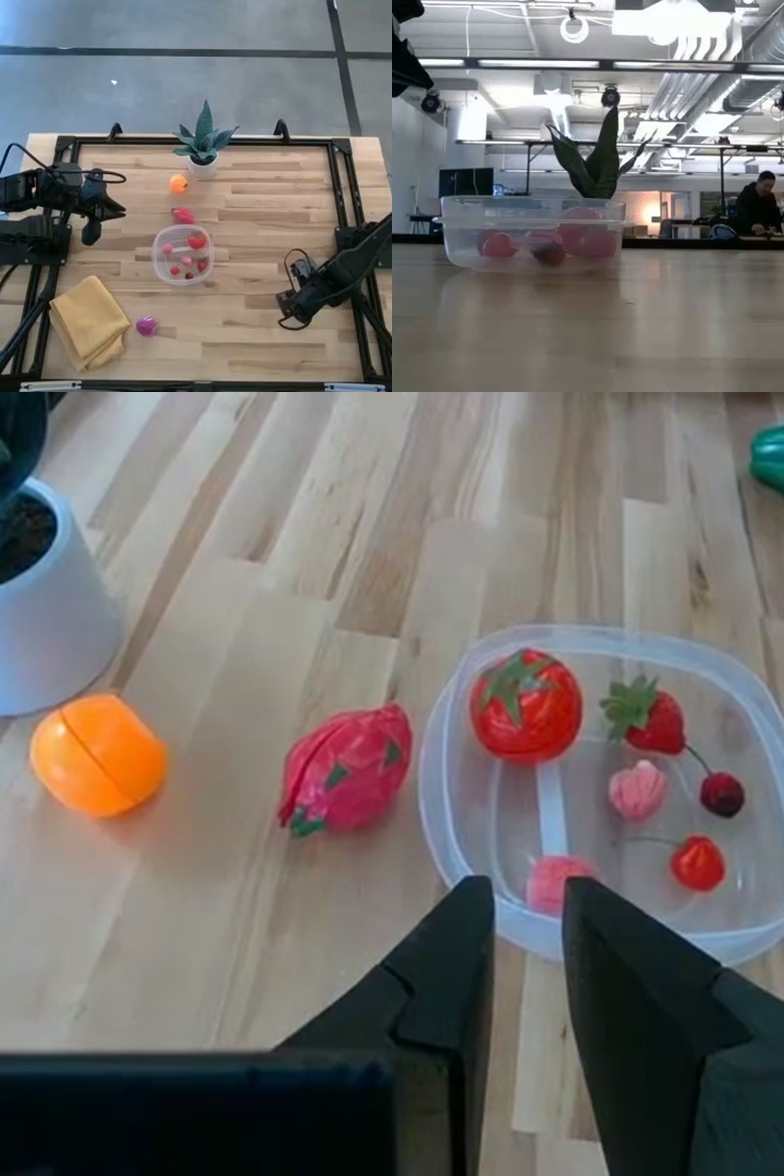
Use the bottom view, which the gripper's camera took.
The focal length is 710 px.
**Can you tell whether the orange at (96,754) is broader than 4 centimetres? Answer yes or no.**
Yes.

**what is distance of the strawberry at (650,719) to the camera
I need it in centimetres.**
About 36.4 centimetres.

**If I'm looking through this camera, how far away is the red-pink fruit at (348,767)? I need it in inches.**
It's roughly 12.3 inches from the lens.

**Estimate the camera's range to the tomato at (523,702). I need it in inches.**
It's about 13.0 inches away.

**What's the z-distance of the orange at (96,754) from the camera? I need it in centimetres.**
Estimated at 29.9 centimetres.

